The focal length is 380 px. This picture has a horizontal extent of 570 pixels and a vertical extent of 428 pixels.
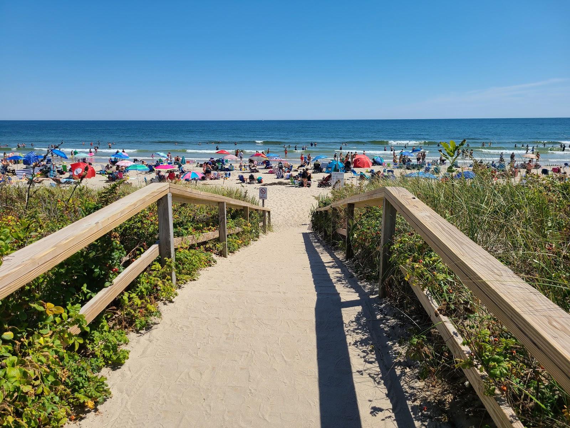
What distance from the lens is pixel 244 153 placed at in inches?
1832

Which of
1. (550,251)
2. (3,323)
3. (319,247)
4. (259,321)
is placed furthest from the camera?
(319,247)

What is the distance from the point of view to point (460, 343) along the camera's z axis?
1.75 metres

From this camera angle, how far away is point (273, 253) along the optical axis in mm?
6523

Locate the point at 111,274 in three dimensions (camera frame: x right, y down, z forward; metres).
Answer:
(-1.16, 0.40, 2.51)

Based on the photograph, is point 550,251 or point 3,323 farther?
point 550,251

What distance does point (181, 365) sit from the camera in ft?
7.88

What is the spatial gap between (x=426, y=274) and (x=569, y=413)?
116 cm

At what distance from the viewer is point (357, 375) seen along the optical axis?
228 cm

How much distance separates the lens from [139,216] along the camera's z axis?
143 inches

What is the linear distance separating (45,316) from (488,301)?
1.91 meters

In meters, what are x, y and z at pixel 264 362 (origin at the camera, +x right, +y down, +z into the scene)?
(-0.13, 0.96, 2.45)

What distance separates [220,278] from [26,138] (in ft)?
267

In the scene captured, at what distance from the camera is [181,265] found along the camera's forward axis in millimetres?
3764

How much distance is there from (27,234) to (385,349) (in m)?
2.57

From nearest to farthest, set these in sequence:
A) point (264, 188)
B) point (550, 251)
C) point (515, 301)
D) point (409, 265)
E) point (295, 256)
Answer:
point (515, 301) < point (550, 251) < point (409, 265) < point (295, 256) < point (264, 188)

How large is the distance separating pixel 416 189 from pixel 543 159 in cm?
149

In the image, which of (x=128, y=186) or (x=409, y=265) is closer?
(x=409, y=265)

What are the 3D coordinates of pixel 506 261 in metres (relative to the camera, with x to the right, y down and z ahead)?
(1.38, 0.30, 2.34)

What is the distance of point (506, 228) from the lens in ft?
8.69

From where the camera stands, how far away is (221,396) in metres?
2.13

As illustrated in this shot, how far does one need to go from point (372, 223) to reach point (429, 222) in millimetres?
2288

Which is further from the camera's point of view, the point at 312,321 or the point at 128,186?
the point at 128,186
